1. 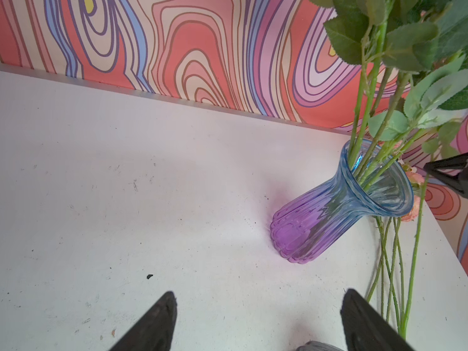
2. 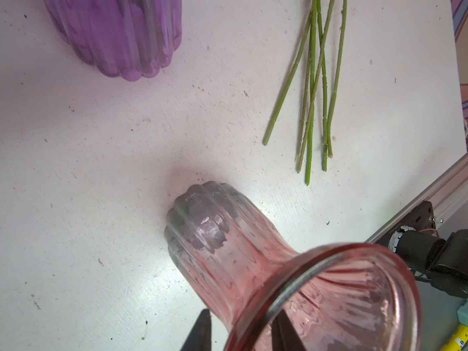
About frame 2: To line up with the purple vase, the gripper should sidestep left.
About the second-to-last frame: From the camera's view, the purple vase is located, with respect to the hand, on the right.
